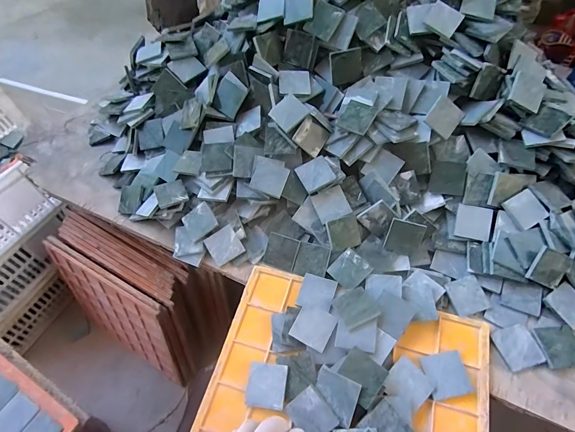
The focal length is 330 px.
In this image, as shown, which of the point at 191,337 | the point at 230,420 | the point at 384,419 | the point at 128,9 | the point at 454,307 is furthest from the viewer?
the point at 128,9

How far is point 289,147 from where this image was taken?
516 mm

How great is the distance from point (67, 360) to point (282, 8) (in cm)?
101.8

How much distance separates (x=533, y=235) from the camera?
446 millimetres

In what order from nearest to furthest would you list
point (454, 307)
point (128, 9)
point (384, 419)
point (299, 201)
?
point (384, 419), point (454, 307), point (299, 201), point (128, 9)

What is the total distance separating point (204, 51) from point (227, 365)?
523mm

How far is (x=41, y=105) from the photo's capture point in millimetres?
991

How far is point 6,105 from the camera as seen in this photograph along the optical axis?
0.966 metres

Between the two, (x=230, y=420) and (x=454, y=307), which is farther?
(x=454, y=307)

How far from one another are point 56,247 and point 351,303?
678 mm

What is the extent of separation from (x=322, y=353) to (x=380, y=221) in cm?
20.9

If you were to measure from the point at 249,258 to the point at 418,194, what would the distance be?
28.4cm

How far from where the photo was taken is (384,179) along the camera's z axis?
506 mm

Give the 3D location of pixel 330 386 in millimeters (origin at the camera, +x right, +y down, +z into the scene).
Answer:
(50, 199, 377)

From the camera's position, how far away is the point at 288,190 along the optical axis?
511 millimetres

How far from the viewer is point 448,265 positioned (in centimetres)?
48.0

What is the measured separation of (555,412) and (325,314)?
28.4cm

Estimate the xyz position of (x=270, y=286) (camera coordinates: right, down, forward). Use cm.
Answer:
(-2.5, 10.7, 49.0)

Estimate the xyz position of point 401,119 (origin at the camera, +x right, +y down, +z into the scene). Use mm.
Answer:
(175, -148, 500)

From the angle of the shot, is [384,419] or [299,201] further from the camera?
[299,201]

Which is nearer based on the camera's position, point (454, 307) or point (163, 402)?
point (454, 307)

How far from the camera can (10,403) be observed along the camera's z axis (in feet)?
1.650

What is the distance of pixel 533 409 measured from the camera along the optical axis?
37.1cm
